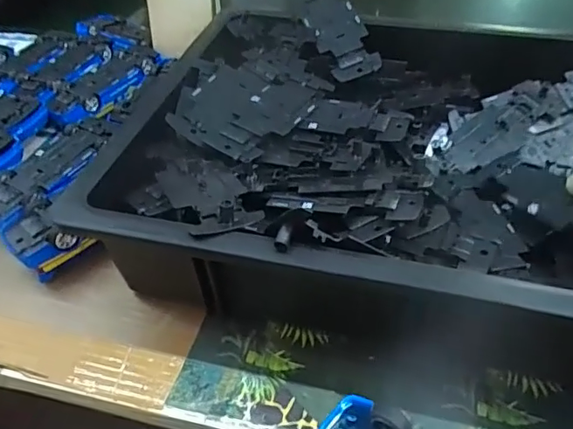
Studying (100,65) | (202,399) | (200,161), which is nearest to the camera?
(202,399)

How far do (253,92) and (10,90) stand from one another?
289mm

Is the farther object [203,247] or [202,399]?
[202,399]

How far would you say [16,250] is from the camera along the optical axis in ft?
1.210

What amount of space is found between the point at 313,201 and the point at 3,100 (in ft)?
1.223

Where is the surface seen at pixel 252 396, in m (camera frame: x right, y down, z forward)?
(-0.021, 0.113, 0.321)

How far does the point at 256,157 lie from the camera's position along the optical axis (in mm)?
357

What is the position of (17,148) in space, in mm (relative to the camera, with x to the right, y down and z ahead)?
(-241, -60, 460)

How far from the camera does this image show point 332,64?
1.480ft

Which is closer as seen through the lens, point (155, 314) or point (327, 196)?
point (327, 196)

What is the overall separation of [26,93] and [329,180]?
1.194ft

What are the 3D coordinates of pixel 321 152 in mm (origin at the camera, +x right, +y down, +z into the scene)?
(24, -44, 361)

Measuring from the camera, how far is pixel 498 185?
0.393 metres

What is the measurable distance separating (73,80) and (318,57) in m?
0.264

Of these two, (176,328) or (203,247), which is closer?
(203,247)

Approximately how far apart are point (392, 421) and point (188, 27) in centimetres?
45.4

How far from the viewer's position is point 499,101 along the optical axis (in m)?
0.443

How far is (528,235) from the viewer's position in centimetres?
36.9

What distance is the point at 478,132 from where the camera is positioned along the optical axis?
0.433 metres

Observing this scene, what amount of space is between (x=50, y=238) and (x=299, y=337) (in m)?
0.191

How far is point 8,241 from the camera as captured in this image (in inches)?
14.82

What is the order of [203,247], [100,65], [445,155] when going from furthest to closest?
[100,65], [445,155], [203,247]

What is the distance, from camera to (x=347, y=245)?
276 mm
